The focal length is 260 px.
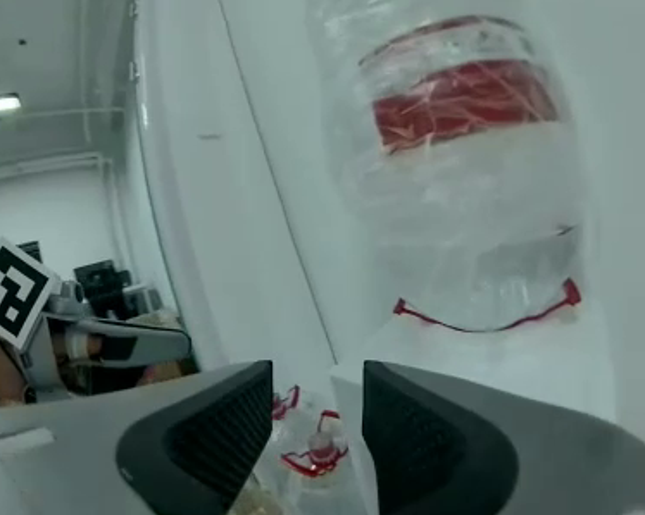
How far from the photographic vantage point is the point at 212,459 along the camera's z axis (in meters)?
0.065

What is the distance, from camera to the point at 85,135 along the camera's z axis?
2.753 m

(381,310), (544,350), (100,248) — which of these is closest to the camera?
(544,350)

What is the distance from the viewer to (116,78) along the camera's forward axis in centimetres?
222.6

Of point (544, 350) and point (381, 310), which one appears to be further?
point (381, 310)

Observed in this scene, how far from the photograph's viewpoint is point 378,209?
9.85 inches

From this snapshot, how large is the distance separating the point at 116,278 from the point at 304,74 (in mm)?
3535

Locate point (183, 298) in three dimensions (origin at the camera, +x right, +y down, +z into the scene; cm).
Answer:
(-44.3, 13.8, 77.0)

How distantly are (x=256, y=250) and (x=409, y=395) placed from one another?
86.3 centimetres

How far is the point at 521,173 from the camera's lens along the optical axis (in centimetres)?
16.1

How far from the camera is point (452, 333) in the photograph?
0.282m

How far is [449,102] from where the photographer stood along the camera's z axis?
161 mm

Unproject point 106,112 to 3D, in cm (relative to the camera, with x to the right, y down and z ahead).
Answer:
(-301.9, -196.5, 262.9)

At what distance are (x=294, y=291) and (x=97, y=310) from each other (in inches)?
131.84

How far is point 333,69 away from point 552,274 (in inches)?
11.60

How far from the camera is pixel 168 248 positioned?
0.742 m

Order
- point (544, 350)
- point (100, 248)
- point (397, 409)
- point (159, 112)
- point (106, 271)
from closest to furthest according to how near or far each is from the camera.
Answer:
point (397, 409), point (544, 350), point (159, 112), point (106, 271), point (100, 248)

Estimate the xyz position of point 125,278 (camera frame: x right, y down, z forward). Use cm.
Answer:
(-302.4, 36.4, 341.1)

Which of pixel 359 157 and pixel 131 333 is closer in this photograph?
pixel 131 333

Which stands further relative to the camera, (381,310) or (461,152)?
(381,310)

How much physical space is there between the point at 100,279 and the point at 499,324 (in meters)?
3.813

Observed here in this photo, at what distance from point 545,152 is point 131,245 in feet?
15.362

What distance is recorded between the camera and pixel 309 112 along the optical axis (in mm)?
567
